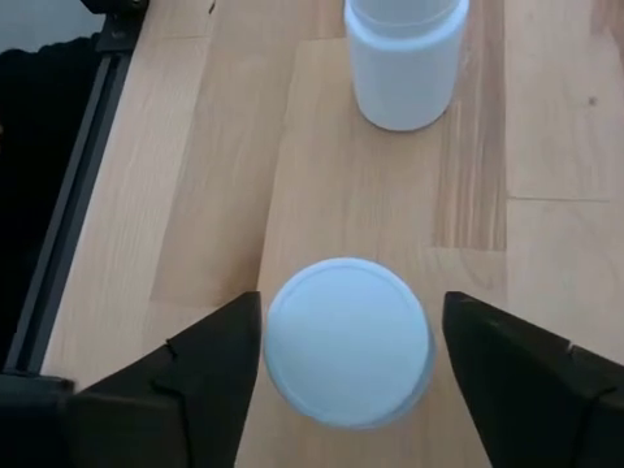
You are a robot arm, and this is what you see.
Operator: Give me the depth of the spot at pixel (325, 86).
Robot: The depth is 0.190 meters.
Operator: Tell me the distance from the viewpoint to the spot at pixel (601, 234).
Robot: The depth is 0.149 meters.
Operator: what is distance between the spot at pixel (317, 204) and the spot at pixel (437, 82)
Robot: Estimated: 0.064 meters.
